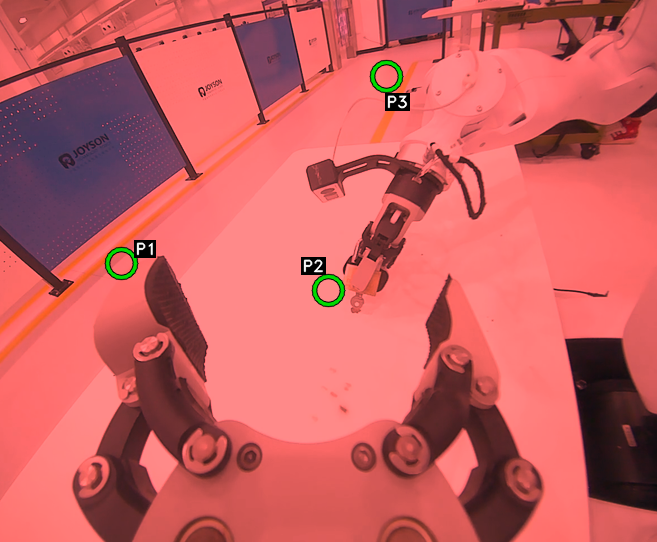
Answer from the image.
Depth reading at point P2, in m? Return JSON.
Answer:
{"estimate_m": 0.41}
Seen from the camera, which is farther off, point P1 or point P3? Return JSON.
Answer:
{"estimate": "point P3"}
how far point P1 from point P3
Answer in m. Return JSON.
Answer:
{"estimate_m": 4.19}
